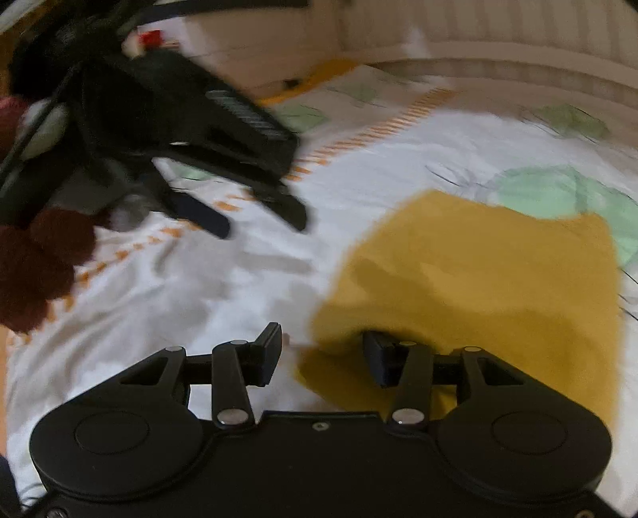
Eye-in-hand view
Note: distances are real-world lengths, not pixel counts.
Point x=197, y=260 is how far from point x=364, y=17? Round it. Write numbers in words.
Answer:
One hundred twenty centimetres.
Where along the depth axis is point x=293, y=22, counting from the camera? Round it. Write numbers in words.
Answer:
Eighty-seven centimetres.
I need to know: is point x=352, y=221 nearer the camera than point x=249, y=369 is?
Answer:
No.
